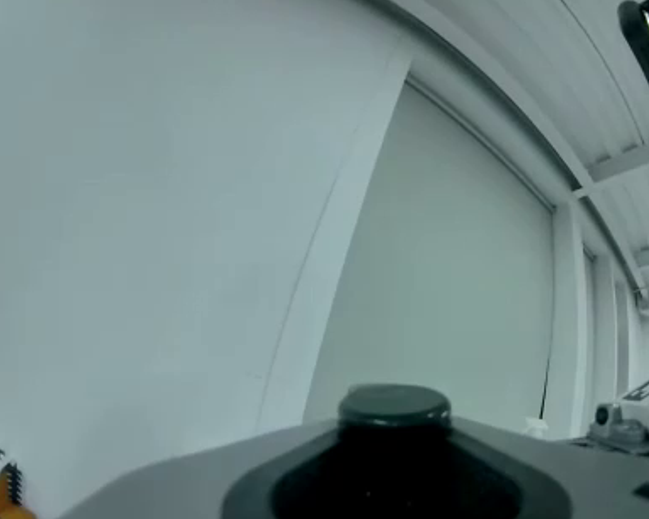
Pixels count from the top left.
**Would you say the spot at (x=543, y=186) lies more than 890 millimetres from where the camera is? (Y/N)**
Y.

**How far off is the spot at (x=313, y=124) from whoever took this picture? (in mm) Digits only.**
727

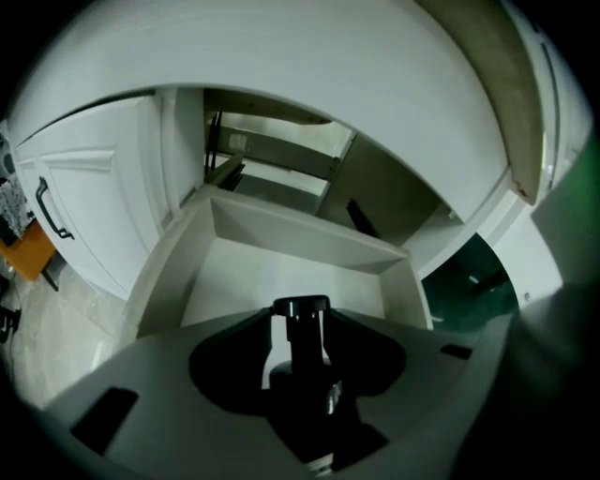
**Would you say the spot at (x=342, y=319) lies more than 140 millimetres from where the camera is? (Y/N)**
N.

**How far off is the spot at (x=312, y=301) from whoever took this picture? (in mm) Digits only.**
86

